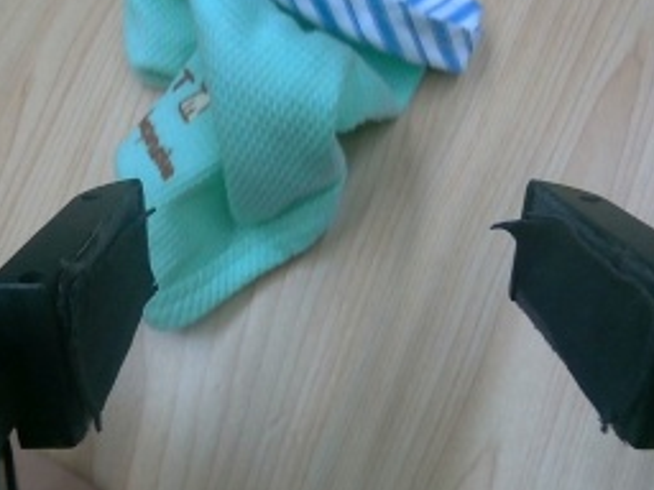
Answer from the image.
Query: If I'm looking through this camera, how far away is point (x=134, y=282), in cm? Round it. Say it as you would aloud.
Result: Ten centimetres.
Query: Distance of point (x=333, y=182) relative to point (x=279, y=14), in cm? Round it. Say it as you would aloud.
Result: Five centimetres.
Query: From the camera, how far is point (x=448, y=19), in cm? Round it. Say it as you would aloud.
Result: Eighteen centimetres.
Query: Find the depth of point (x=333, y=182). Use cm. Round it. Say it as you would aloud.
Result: Eighteen centimetres.
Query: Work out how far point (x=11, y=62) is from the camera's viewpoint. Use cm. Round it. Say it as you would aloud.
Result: Twenty-four centimetres.
